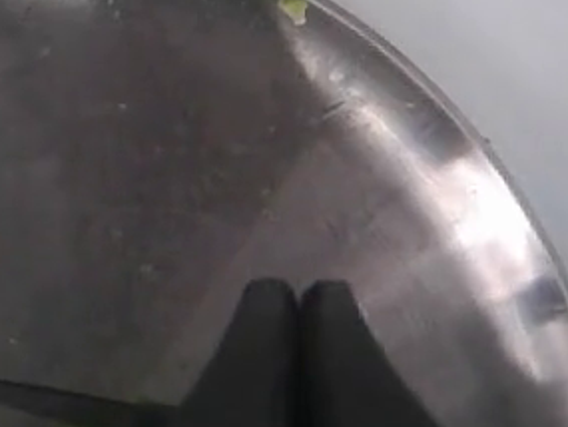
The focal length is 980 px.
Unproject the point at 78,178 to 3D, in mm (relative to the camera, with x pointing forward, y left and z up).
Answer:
(228, 47, 8)

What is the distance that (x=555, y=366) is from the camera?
25.1cm

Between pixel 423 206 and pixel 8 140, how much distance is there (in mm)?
104

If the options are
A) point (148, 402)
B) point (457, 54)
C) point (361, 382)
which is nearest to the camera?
point (361, 382)

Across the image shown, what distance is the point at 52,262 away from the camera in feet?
0.73

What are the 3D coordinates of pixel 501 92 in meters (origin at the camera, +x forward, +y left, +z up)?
(0.279, -0.062, 0.034)

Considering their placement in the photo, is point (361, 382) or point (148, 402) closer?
point (361, 382)

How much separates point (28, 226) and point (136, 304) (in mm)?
30

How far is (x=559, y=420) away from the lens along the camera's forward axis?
0.818 ft

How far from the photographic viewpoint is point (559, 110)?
0.28 m

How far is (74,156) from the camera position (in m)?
0.23

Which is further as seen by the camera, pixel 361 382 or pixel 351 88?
pixel 351 88

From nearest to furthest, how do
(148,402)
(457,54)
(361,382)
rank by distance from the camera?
(361,382)
(148,402)
(457,54)

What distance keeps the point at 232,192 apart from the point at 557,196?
0.10 meters

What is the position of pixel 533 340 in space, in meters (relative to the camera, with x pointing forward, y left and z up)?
(0.252, -0.062, -0.031)

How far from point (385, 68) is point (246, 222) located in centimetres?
5.5

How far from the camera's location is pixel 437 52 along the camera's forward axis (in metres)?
0.27

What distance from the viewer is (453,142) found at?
0.26 meters

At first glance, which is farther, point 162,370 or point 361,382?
point 162,370

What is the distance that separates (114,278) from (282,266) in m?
0.04

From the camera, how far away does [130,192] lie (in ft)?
0.76

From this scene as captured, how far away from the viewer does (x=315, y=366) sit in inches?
3.77

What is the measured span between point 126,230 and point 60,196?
0.02m
